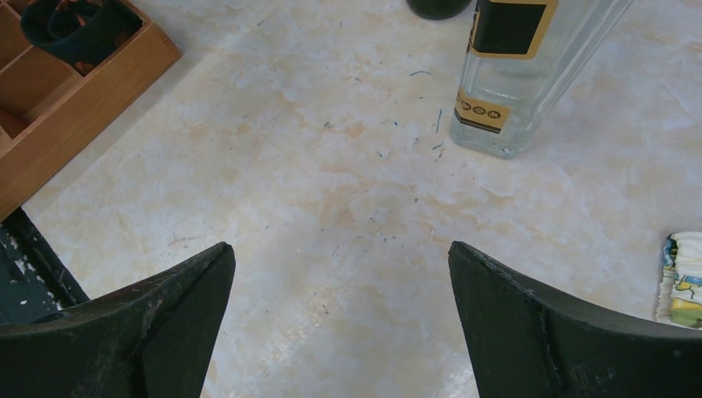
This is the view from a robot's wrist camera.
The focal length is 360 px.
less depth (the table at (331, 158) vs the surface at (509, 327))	surface at (509, 327)
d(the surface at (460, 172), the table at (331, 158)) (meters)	0.12
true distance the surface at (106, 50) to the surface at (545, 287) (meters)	0.41
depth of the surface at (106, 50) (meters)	0.34
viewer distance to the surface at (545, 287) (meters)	0.09
